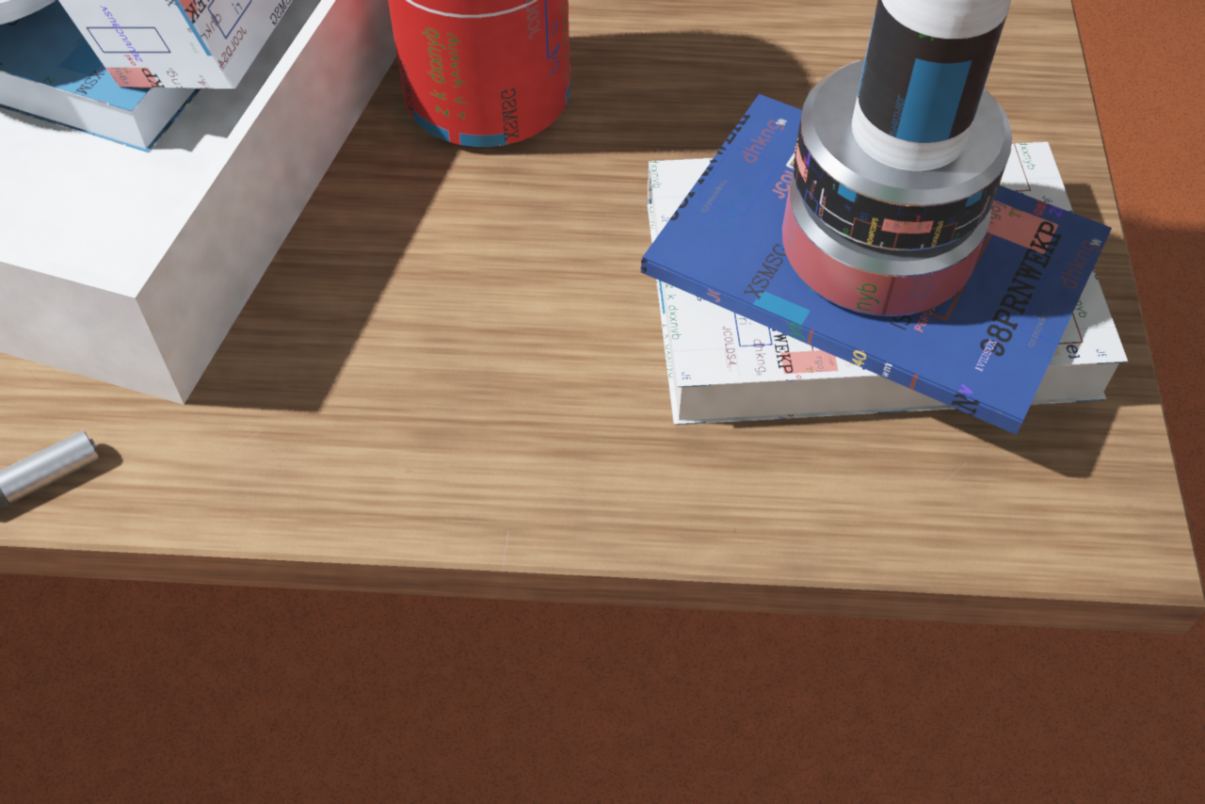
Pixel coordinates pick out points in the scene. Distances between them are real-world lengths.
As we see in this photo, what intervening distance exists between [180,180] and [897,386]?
36.4cm

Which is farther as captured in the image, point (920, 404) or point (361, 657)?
point (361, 657)

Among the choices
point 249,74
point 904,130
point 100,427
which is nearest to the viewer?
point 904,130

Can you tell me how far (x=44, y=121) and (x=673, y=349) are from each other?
0.359m

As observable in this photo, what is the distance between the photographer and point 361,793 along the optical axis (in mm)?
1115

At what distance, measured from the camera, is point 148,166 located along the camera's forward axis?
66.4 centimetres

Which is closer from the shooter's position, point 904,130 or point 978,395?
point 904,130

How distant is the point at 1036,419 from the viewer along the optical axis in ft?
1.911

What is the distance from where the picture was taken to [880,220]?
523 millimetres

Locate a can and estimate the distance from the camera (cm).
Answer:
(887,191), 51.3 cm

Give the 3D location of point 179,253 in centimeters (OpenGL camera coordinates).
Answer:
(-17.5, 6.1, -54.8)

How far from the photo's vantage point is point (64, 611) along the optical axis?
1.209m

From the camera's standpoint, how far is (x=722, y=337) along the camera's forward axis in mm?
570

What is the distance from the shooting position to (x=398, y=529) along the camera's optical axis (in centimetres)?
55.0

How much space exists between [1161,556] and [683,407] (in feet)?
0.676

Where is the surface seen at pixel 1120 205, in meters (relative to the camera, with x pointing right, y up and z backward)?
(0.587, 0.222, -1.497)

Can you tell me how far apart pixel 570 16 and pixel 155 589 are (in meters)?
0.738

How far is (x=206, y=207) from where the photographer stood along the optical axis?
560 millimetres
